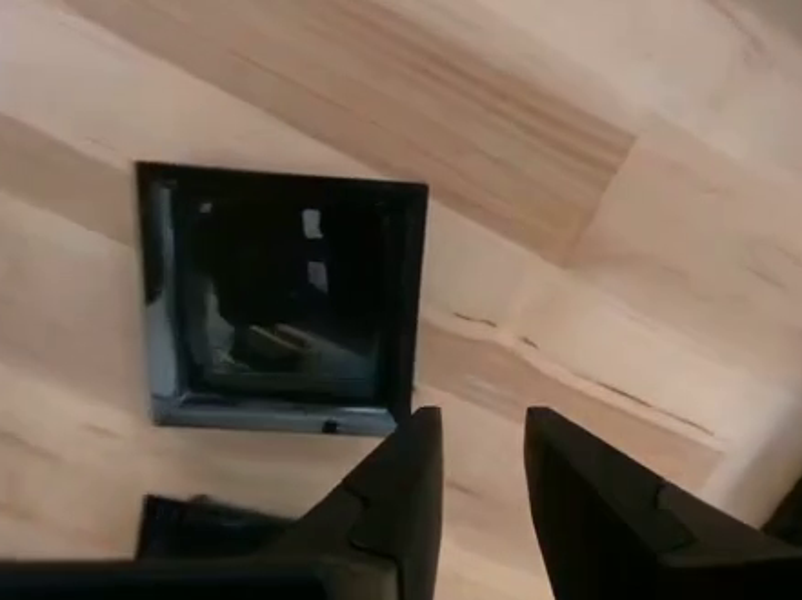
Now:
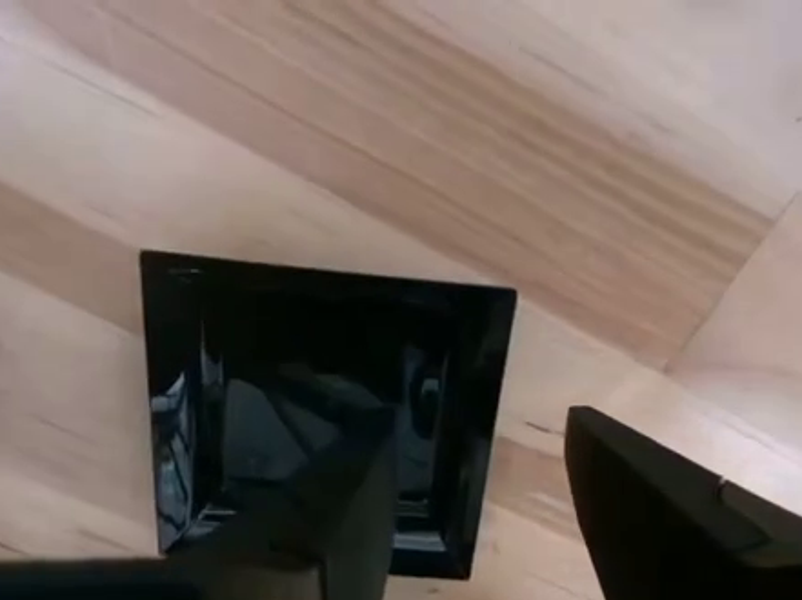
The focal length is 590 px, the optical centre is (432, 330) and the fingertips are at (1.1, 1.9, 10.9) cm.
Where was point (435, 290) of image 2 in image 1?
[366, 193]
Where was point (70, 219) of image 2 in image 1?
[73, 149]
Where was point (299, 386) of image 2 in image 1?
[262, 284]
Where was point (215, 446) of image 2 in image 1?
[197, 335]
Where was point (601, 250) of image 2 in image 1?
[499, 163]
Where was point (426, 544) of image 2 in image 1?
[377, 418]
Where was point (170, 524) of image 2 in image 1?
[162, 405]
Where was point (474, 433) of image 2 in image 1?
[401, 319]
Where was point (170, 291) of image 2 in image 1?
[158, 202]
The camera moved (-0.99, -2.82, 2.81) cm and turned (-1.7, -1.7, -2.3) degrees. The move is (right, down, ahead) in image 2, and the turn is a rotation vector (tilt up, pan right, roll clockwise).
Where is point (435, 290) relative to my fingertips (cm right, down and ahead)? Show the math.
Match in image 1: (366, 193)
Lens distortion: small
With the camera's turn undone = (366, 193) rotated by (1.7, 1.7, 2.3) degrees = (389, 173)
Disparity in y = 173 − 290 = -117 px
Pixels from centre = 173 − 330 = -157 px
Depth = (focal length × move down − pixels from centre × move ahead) / disparity = (590 × (-2.82) − (-157) × 2.81) / (-117) = (-1663.8 − (-441.17)) / (-117) = -1222.63 / (-117) = 10.4 cm
Right of the camera = (x − centre x) × depth / focal length = (435 − 432) × 10.4 / 590 = 0.1 cm
Down from the camera = (y − centre y) × depth / focal length = (290 − 330) × 10.4 / 590 = -0.7 cm
From the fingertips = (right, down, depth) − fingertips = (0.1, -0.7, 10.4) − (1.1, 1.9, 10.9) = (-1.0, -2.6, -0.5) cm
Would the fingertips close on that exact spot? no
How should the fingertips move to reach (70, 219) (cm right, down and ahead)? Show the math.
Match in image 1: (73, 149)
Lens distortion: small
With the camera's turn undone = (73, 149) rotated by (1.7, 1.7, 2.3) degrees = (101, 119)
Disparity in y = 119 − 219 = -100 px
Pixels from centre = 119 − 330 = -211 px
Depth = (focal length × move down − pixels from centre × move ahead) / disparity = (590 × (-2.82) − (-211) × 2.81) / (-100) = (-1663.8 − (-592.91)) / (-100) = -1070.89 / (-100) = 10.7 cm
Right of the camera = (x − centre x) × depth / focal length = (70 − 432) × 10.7 / 590 = -6.6 cm
Down from the camera = (y − centre y) × depth / focal length = (219 − 330) × 10.7 / 590 = -2.0 cm
From the fingertips = (right, down, depth) − fingertips = (-6.6, -2.0, 10.7) − (1.1, 1.9, 10.9) = (-7.7, -3.9, -0.2) cm
Would the fingertips close on that exact spot? no
